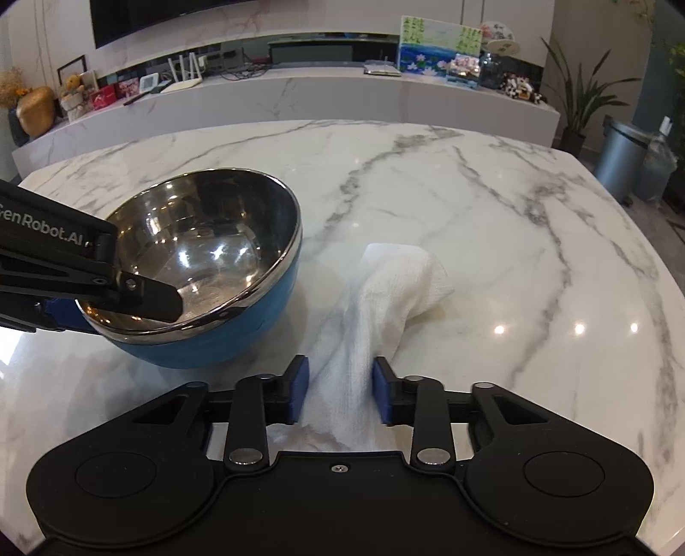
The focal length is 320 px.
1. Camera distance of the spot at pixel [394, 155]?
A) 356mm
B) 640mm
A) 356mm
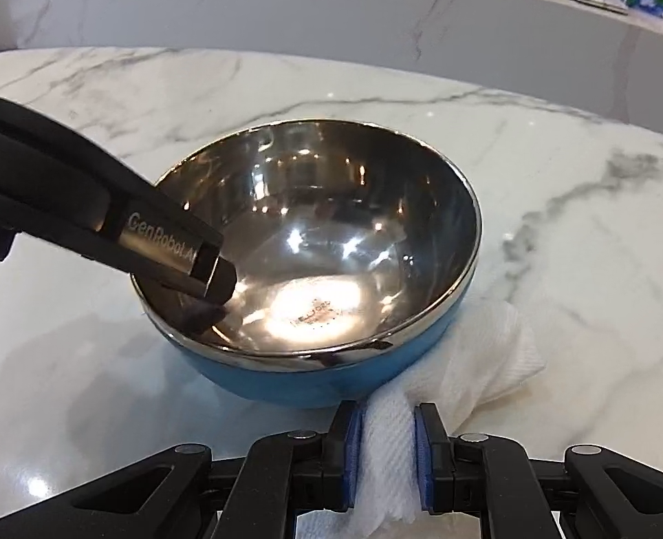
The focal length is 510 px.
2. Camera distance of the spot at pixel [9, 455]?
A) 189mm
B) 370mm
A) 189mm
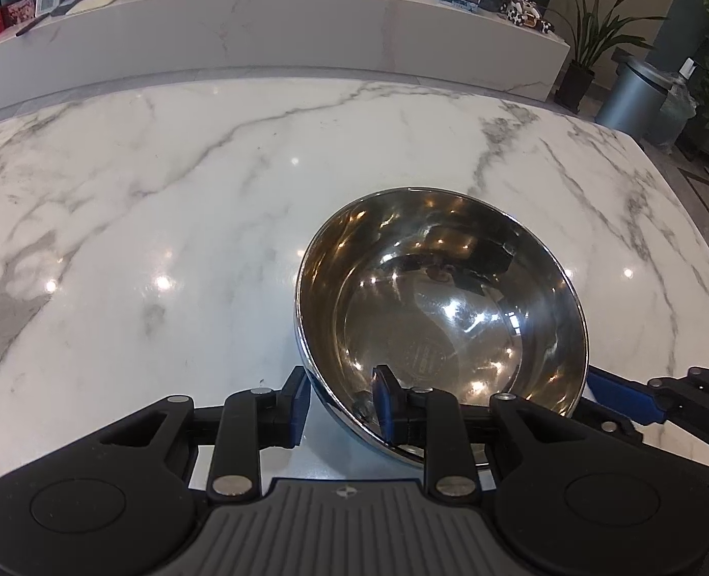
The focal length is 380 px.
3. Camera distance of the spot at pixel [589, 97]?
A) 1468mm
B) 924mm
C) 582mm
A) 1468mm
